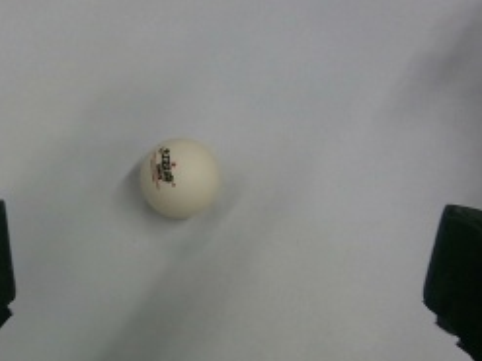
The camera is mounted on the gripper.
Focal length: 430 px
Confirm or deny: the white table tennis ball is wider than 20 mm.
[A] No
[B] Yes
[B] Yes
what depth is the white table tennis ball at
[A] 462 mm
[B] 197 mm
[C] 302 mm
[B] 197 mm
